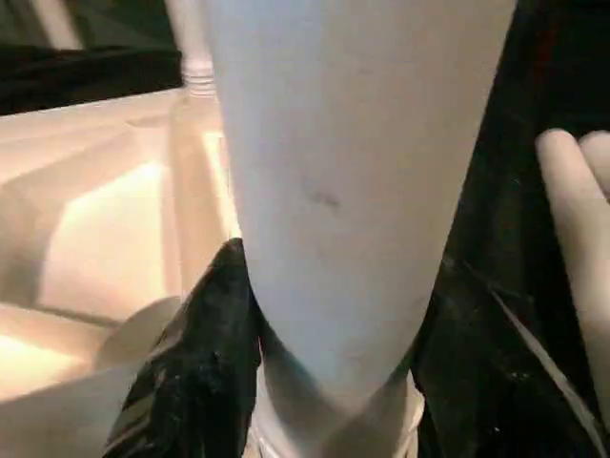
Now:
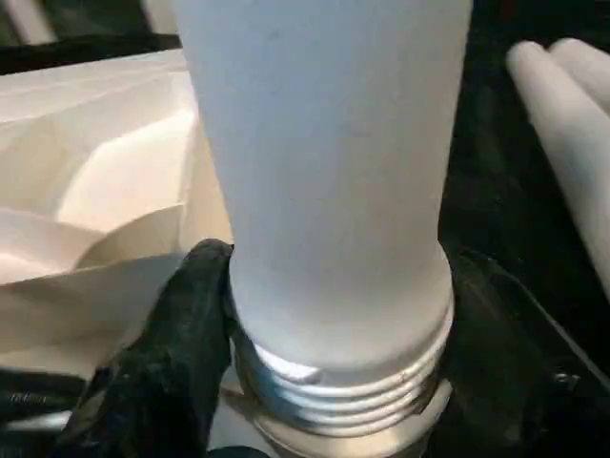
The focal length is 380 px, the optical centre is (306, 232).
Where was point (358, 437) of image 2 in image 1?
out of view
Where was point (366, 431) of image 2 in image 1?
out of view
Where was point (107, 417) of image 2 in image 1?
on the gripper
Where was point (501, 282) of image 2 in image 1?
on the gripper
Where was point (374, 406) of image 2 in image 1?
out of view
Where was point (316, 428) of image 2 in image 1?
out of view
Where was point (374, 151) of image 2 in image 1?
out of view
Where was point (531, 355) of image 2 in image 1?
on the gripper
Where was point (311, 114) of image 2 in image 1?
out of view
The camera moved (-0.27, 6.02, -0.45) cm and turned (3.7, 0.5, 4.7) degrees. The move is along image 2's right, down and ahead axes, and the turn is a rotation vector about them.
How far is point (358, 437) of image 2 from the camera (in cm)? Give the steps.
Match in image 1: out of view, so can't triangulate
Depth ≈ 7.7 cm
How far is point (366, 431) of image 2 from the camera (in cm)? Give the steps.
Match in image 1: out of view, so can't triangulate
Depth ≈ 7.7 cm
